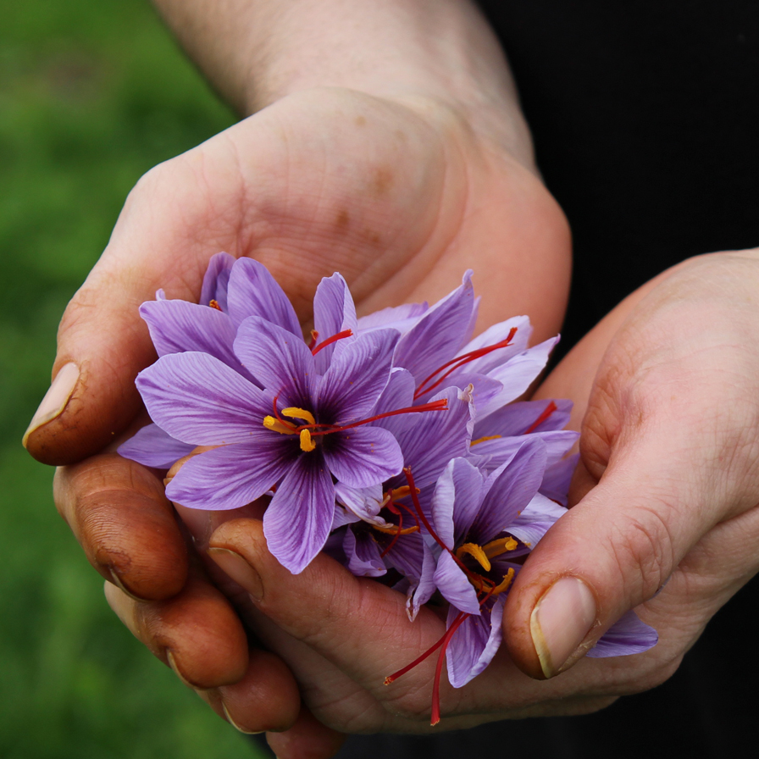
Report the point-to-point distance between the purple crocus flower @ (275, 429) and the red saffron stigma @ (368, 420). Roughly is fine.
around 2 cm

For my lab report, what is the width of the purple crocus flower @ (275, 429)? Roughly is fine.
around 5 cm

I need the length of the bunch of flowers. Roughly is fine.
around 12 cm

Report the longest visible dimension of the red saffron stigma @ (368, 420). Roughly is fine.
around 3 cm

